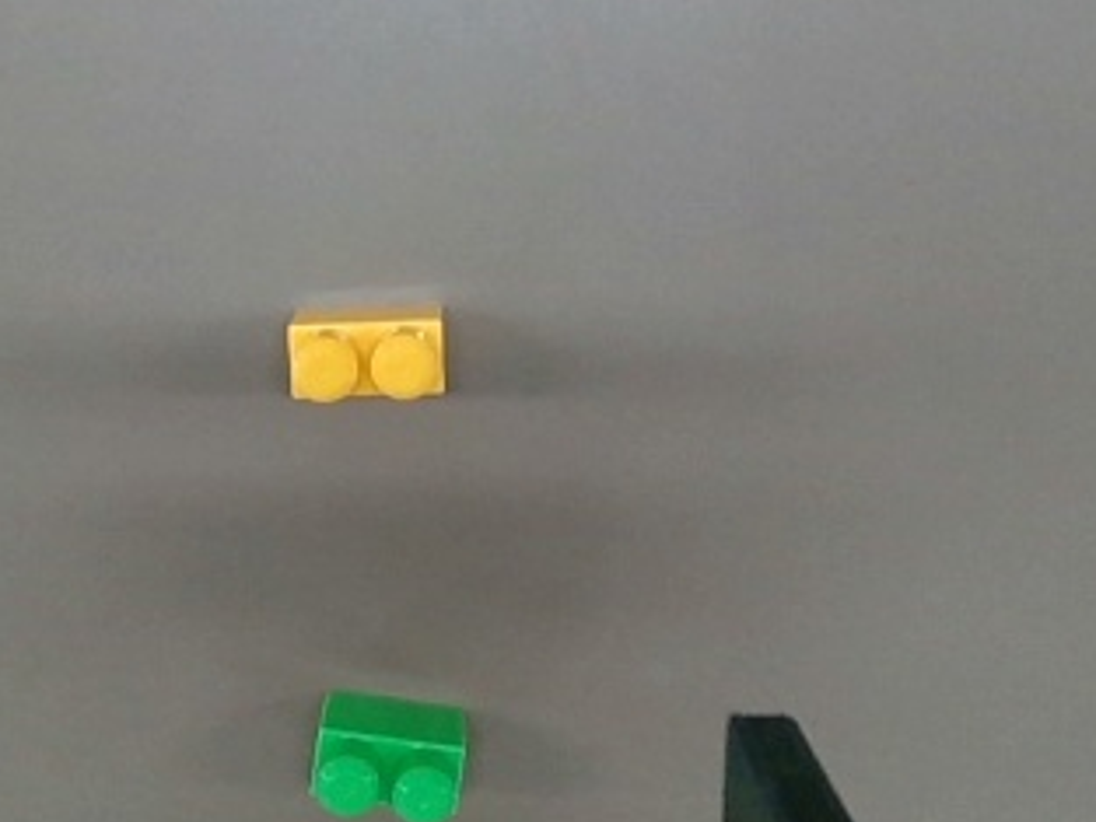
What is the camera-frame offset (left/right, up/down, forward/back) of the yellow block located at column 362, row 351 relative to the green brick located at column 386, row 753? (Unit: centimetres)
0.9cm to the left; 16.9cm up; 1.9cm back
Is the width of the green brick located at column 386, row 753 larger than 10cm?
No
The gripper's maximum opening is 5cm. Is the yellow block located at column 362, row 351 narrow enough to go between the fingers?
Yes
